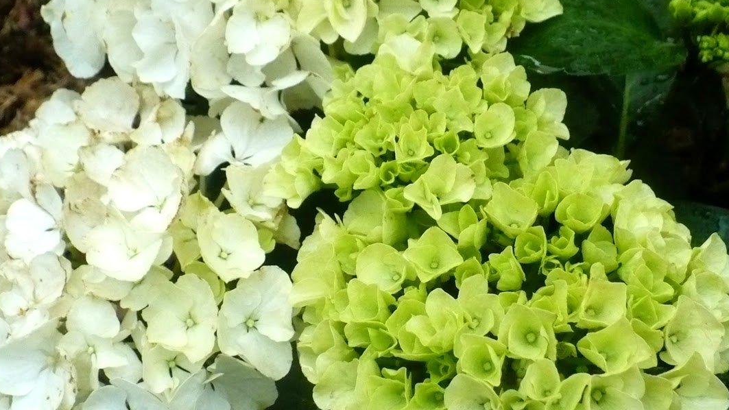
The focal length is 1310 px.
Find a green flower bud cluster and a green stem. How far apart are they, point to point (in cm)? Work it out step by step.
Green flower bud cluster: at (498, 276), depth ≈ 46.6 cm
Green stem: at (623, 119), depth ≈ 61.8 cm
Difference in the image plane ≈ 10.1 cm
Depth difference = 61.8 - 46.6 = 15.2 cm
Distance = sqrt(difference in the image plane^2 + depth difference^2) = sqrt(10.1^2 + 15.2^2) = 18.2 cm
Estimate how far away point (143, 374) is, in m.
0.486
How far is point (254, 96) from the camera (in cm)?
52.7
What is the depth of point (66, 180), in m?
0.529
